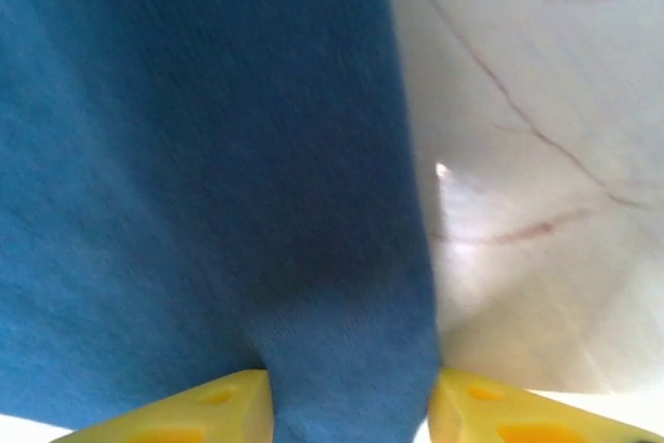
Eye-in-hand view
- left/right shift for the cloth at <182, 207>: 1.0 in to the left
